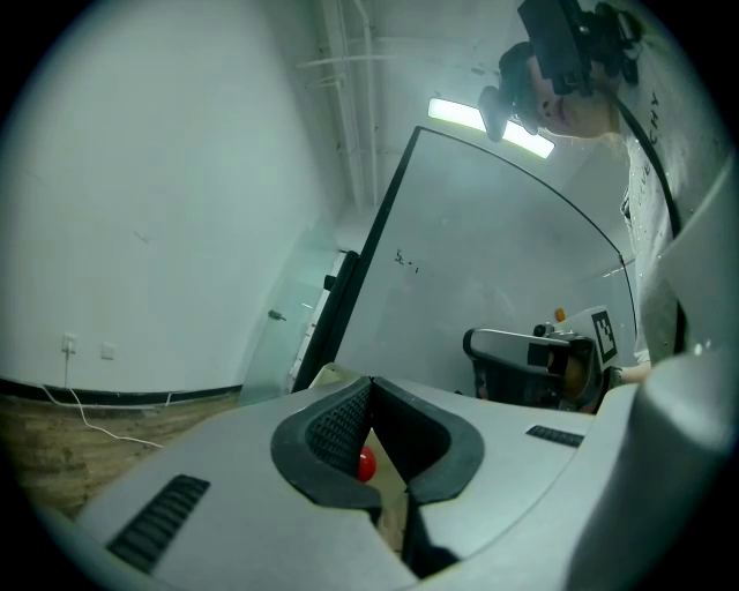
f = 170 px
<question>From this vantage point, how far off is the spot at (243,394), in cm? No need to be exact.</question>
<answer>169 cm</answer>
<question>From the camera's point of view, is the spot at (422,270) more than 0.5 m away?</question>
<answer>no</answer>
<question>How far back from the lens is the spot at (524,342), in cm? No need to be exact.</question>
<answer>12 cm</answer>
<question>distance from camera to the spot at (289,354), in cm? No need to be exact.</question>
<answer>244 cm</answer>
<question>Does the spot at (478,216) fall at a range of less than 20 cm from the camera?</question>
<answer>no</answer>
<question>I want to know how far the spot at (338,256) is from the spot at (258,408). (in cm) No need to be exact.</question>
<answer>308 cm</answer>
